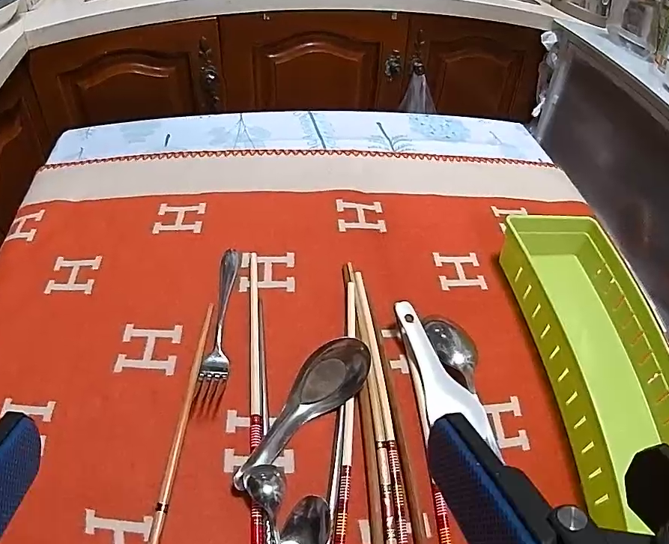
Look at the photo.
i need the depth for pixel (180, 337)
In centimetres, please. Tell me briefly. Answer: Approximately 33.7 centimetres.
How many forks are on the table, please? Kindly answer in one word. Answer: One
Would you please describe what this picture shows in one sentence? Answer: A robot's gripper reaches over a table covered with an orange cloth patterned with pale H shapes, where chopsticks, spoons and a fork lie beside an empty green tray, with wooden cabinets behind.
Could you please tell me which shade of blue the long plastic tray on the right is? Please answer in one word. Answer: Green
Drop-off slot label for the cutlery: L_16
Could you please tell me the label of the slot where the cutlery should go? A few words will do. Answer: Slot L_16
